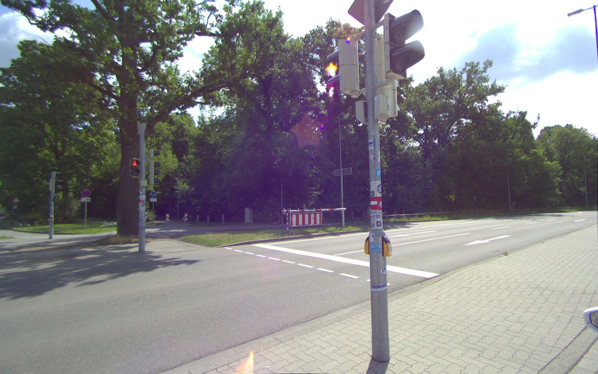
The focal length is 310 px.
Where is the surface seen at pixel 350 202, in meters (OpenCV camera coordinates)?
(5.11, 1.30, 32.03)

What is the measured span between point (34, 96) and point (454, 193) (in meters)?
53.7

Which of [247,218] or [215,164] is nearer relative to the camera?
[247,218]

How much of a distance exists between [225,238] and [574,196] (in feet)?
299

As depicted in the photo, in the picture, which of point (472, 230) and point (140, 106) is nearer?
point (140, 106)

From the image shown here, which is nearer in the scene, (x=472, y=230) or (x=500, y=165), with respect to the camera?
(x=472, y=230)

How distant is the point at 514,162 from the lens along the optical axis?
40987mm

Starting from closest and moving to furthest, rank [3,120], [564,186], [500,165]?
1. [3,120]
2. [500,165]
3. [564,186]

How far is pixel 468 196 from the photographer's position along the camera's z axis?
5019 cm

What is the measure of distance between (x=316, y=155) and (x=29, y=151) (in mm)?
31148

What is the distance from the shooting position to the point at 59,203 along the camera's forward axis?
3462 centimetres

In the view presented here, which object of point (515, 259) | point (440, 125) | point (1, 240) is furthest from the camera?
point (440, 125)

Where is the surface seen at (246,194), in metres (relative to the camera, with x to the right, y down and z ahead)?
(-5.29, 0.46, 29.69)

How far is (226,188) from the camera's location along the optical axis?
28.8m

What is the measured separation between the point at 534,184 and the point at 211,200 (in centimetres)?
5725

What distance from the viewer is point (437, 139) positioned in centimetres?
4840

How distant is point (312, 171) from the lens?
96.0 feet

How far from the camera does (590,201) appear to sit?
7123cm

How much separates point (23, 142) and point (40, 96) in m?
5.12

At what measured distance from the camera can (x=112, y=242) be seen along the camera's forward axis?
12070 millimetres

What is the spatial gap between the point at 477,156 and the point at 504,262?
4457 cm

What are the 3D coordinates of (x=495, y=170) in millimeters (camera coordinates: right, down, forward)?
(31893, -3032, 50462)

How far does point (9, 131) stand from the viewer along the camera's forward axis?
32.2m
